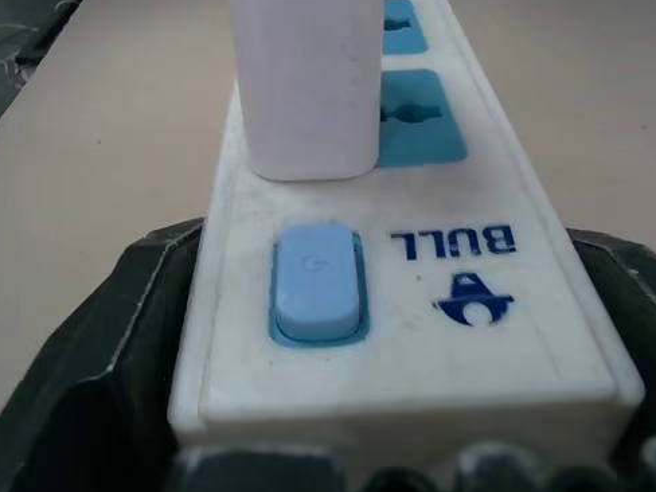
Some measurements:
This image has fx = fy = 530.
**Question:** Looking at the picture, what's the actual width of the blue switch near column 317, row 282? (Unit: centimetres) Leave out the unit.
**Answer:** 1.1

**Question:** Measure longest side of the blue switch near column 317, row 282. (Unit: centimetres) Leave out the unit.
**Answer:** 1.7

